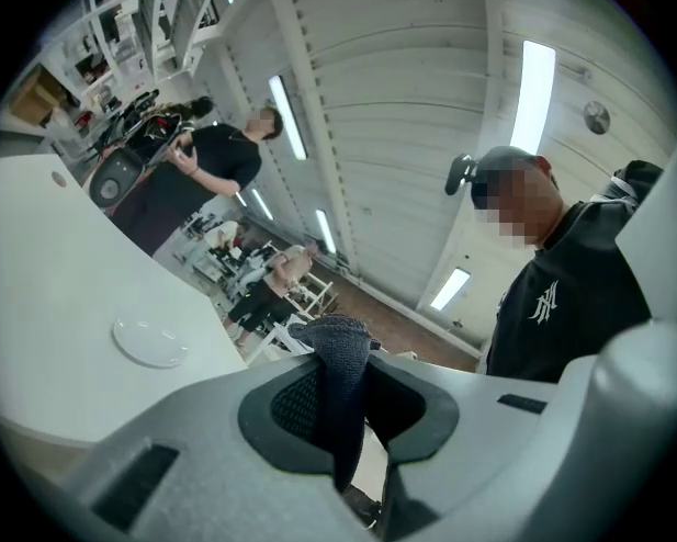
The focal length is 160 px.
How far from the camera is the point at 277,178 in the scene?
4032 mm

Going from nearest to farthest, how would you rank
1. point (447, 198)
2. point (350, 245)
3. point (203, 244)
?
point (447, 198) → point (203, 244) → point (350, 245)

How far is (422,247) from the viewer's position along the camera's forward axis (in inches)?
104.63

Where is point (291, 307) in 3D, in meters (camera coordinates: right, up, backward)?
(-1.303, -1.020, -4.442)

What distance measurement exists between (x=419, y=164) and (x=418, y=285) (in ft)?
8.635

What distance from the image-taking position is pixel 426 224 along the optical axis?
7.434 ft

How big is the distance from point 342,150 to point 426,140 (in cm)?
130.3

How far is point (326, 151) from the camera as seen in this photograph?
2305 millimetres

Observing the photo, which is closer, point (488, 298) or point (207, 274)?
point (488, 298)

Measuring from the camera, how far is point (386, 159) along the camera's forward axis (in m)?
1.918

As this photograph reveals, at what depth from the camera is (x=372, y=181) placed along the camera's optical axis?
2.366 m

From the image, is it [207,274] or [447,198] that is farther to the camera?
[207,274]

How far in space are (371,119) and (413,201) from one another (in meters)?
1.222

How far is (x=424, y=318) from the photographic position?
3.705 m

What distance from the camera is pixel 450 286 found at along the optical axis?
2305mm

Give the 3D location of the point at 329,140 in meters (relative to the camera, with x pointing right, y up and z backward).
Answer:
(-0.138, 2.035, -2.201)

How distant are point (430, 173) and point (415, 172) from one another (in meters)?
0.201
